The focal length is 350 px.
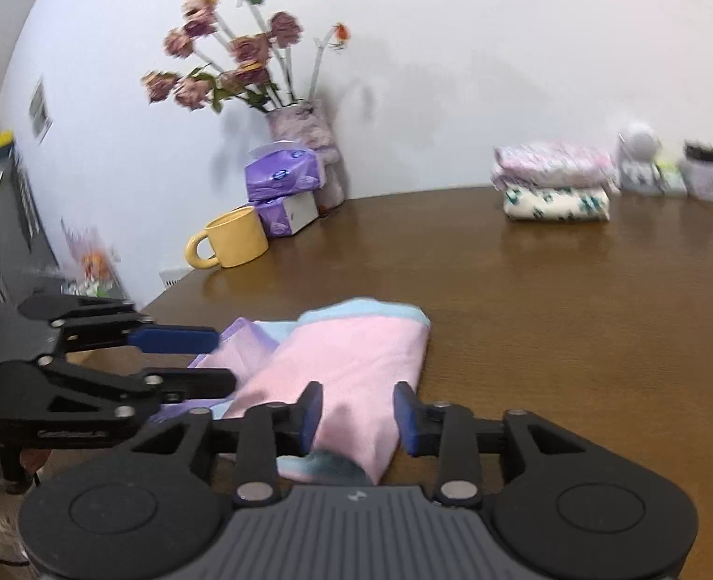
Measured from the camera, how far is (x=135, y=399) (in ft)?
0.45

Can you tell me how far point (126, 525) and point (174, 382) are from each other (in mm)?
132

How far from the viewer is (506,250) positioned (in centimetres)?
37.9

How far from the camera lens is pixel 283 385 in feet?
0.71

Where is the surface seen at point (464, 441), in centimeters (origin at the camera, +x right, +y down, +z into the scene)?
(2.5, 3.5, 7.3)

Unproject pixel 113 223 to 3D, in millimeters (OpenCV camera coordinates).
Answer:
(-1111, -316, 1296)

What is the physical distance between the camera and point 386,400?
19.5 centimetres

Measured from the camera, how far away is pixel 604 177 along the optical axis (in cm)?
35.7

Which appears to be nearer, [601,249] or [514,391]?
[514,391]

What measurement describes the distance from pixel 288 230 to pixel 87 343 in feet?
1.55

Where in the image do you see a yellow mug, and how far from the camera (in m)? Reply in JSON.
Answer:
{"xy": [233, 238], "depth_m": 0.541}

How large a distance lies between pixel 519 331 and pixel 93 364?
1.760 ft

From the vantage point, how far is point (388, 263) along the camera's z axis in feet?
1.39

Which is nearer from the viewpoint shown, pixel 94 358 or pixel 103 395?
pixel 103 395

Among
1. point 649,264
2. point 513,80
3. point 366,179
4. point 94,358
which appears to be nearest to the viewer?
point 649,264

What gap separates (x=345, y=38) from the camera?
0.51 meters

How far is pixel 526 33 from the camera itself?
47.2 centimetres

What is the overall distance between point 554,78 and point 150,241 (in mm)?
1430
